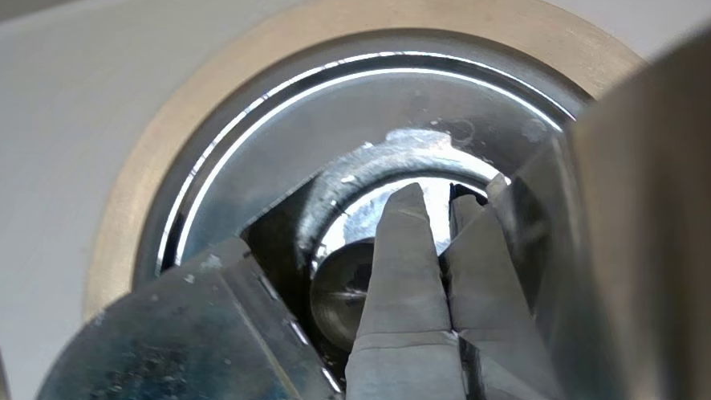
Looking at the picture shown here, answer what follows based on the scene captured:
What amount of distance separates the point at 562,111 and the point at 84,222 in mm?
241

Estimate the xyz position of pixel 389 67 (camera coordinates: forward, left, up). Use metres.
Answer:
(0.251, -0.017, 0.063)

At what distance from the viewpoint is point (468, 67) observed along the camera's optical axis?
240 millimetres

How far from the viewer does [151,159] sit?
0.867 ft

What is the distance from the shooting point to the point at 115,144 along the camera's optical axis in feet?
0.917

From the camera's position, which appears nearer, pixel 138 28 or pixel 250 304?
pixel 250 304

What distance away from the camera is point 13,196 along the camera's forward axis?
11.27 inches

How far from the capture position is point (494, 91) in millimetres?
235

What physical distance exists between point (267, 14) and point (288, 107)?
5.3cm

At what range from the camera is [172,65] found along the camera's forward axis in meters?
0.280

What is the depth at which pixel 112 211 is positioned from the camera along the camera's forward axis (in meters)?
0.264

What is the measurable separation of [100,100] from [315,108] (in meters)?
0.119

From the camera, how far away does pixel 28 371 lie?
26.3 cm

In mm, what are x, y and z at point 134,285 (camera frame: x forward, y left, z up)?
(252, 104, -41)

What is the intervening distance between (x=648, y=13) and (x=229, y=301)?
0.735ft

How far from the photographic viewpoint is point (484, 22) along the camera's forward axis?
0.790 ft

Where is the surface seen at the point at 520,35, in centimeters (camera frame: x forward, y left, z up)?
(23.6, -7.6, 7.6)

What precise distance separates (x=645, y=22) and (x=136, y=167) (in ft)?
0.828

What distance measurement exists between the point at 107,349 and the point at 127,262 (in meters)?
0.072

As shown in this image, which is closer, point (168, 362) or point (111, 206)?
point (168, 362)
